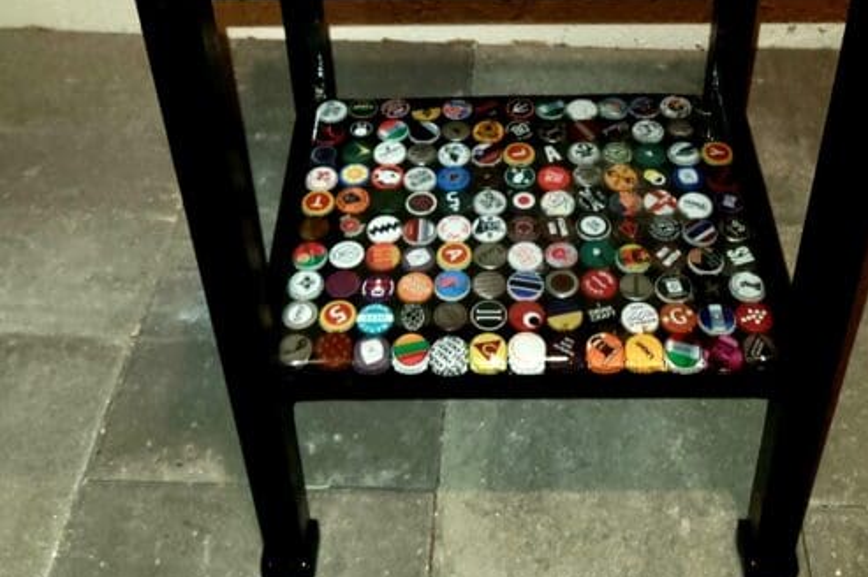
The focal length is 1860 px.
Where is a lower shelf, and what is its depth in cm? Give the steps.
Location: (525, 250)
Opposite edges: (275, 247), (779, 254)
Span in pixels = sqrt((779 - 275)**2 + (254 - 247)**2) = 504 px
Physical span ~ 38.0 cm
Distance from the camera = focal length * physical span / span in pixels = 1860 * 38.0 / 504 = 140.2 cm
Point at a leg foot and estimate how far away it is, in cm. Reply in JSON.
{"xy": [293, 562], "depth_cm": 141.1}
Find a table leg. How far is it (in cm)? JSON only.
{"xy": [215, 204], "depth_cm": 117.4}
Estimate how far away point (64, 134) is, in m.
1.84
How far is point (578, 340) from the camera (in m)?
1.32
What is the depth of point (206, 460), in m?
1.50
